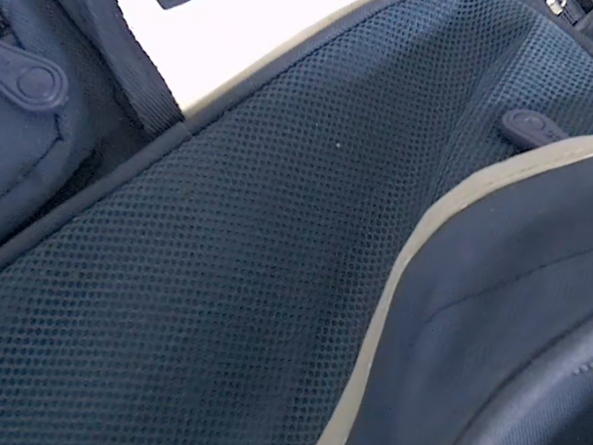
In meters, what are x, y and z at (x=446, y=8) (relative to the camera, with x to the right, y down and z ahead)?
(0.047, -0.060, 0.188)

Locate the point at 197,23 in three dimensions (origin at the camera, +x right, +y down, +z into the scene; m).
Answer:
(-0.026, -0.052, 0.187)

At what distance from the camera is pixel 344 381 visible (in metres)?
0.155

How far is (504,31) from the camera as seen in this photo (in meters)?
0.184

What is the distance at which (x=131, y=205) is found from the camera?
0.162m

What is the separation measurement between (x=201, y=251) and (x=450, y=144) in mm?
74

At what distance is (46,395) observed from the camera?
147 millimetres

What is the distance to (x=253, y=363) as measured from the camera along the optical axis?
15.6 centimetres

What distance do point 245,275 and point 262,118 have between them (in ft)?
0.135

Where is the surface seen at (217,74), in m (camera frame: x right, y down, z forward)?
(-0.020, -0.038, 0.184)

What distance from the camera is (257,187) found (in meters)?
0.168

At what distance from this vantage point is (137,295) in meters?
0.157

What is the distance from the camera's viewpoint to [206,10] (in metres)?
0.189

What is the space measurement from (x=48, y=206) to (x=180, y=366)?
0.181 feet

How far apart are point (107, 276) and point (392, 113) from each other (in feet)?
0.283

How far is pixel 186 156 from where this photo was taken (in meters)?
0.168
